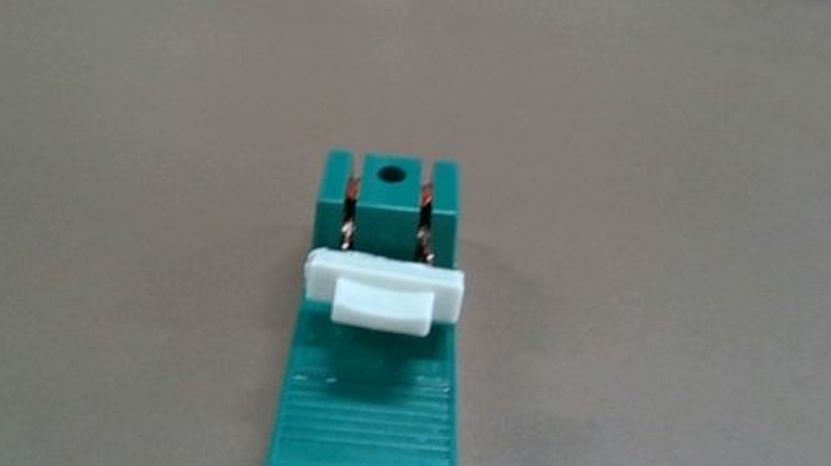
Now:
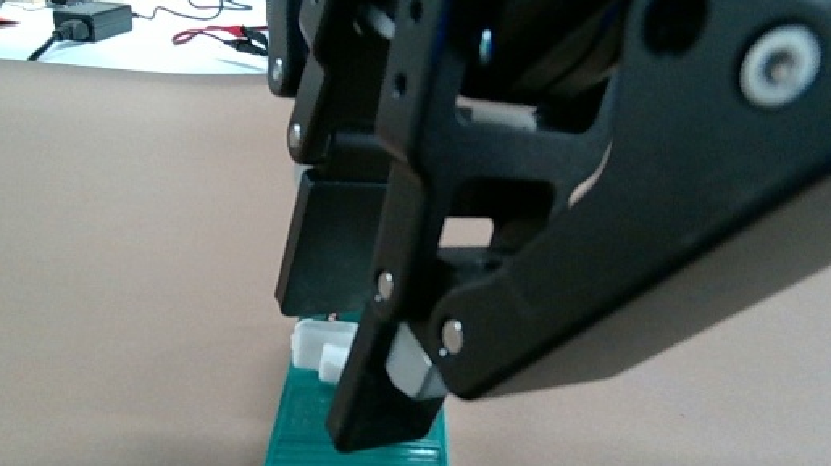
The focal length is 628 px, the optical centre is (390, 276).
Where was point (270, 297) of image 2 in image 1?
[286, 191]
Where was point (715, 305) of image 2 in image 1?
moved
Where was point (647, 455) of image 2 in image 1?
[654, 375]
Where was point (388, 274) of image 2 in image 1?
moved
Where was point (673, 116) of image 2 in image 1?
moved
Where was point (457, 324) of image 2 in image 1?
moved
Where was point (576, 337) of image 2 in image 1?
moved
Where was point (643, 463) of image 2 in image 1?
[648, 384]
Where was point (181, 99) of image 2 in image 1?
out of view
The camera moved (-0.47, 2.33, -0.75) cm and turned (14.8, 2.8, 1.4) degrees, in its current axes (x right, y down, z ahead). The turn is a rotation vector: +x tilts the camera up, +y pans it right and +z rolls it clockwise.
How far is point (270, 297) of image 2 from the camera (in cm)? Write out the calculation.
Match in image 1: (286, 191)
Lens distortion: small
Corrected for the turn = (286, 191) rotated by (-14.8, -2.8, -1.4) degrees = (254, 357)
Disparity in y = 357 − 297 = 60 px
Pixels from centre = 357 − 276 = 81 px
Depth = (focal length × move down − pixels from centre × move ahead) ÷ disparity = (628 × 2.33 − 81 × (-0.75)) ÷ 60 = (1463.24 − (-60.75)) ÷ 60 = 1523.99 ÷ 60 = 25.4 cm
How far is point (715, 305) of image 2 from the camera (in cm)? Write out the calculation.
Match in image 1: it moved, so can't triangulate
Estimated depth ≈ 7.2 cm
